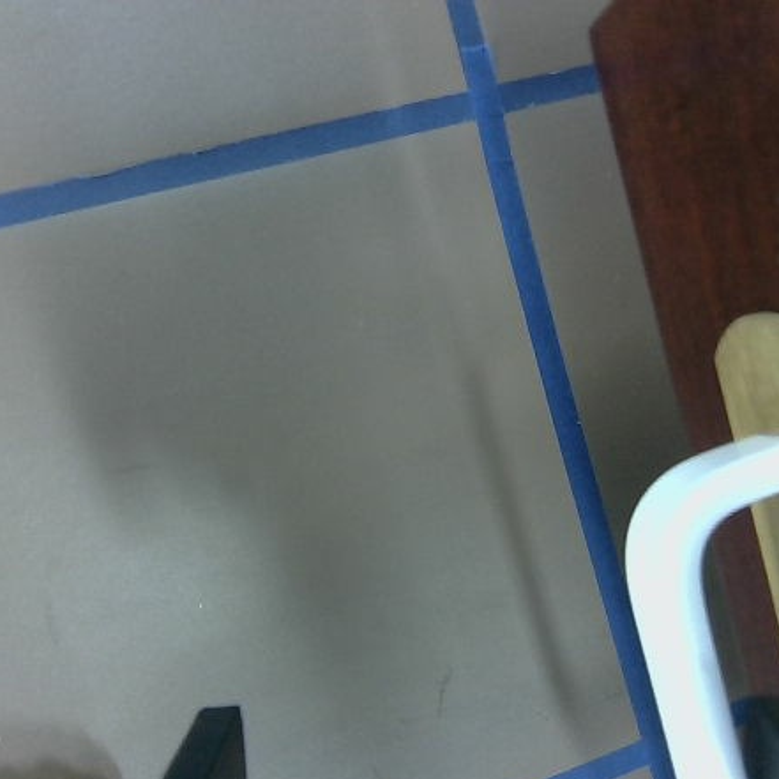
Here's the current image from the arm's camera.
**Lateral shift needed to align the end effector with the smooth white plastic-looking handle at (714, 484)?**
Estimate: 3.4 centimeters to the right.

